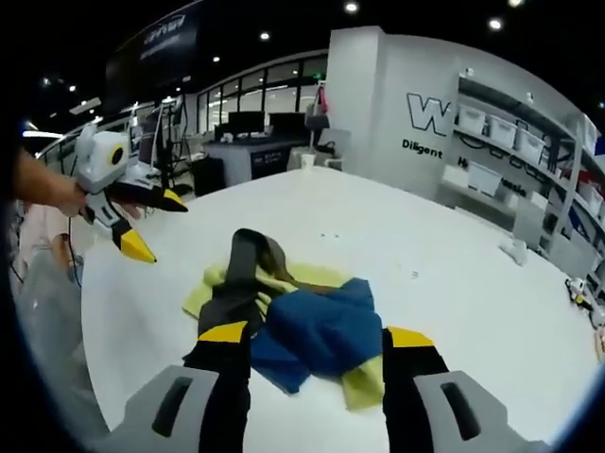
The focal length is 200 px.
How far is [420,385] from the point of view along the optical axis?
0.157 ft

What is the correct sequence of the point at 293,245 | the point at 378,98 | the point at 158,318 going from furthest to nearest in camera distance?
the point at 378,98, the point at 293,245, the point at 158,318

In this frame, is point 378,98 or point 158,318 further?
point 378,98

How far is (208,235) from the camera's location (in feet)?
1.444

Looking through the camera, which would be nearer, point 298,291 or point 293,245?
point 298,291

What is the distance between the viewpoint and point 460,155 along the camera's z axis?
1724 mm

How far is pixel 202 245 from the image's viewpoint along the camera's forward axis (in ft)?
1.323

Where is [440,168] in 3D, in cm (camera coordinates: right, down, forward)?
(151.4, -81.6, 195.5)

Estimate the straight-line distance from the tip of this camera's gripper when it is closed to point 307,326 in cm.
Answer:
9.5

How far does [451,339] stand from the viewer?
237 mm

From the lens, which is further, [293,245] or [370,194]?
[370,194]

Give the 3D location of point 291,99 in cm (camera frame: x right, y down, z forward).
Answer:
(-42.4, -265.4, 320.5)

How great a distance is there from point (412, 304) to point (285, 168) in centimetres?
240.3

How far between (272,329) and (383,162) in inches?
101.46

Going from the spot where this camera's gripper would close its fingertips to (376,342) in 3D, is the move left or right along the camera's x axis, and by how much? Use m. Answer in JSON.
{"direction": "right", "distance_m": 0.057}

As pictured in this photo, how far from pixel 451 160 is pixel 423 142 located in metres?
0.398

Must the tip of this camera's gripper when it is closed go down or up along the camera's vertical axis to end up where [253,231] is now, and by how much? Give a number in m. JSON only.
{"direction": "up", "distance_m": 0.063}

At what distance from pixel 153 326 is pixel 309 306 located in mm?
254

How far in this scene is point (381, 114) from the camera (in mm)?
2102

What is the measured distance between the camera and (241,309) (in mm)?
259

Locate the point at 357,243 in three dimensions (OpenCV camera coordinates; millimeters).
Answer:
(103, 15, 460)

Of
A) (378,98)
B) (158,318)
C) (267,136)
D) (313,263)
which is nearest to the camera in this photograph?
(158,318)

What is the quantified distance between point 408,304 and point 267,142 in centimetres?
236.1

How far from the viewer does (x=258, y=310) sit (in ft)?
0.872

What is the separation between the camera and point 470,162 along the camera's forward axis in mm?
1431

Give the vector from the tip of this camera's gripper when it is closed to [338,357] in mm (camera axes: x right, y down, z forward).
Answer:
(16, 77, 61)

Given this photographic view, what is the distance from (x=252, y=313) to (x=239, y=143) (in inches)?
92.35
